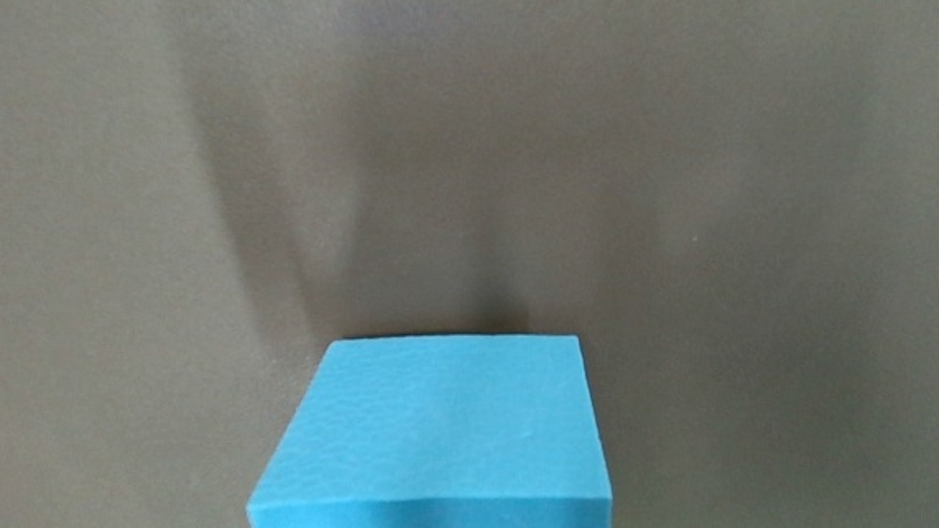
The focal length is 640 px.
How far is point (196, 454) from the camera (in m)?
0.170
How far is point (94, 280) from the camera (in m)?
0.151
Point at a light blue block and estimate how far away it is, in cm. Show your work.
Pixel: (428, 507)
Edges: (249, 515), (609, 515)
Span in the image = 609 - 249 = 360 px
True span ≈ 5.6 cm
Distance from the camera = focal length × true span / span in the image = 640 × 5.6 / 360 = 10.0 cm
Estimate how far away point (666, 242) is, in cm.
15.3
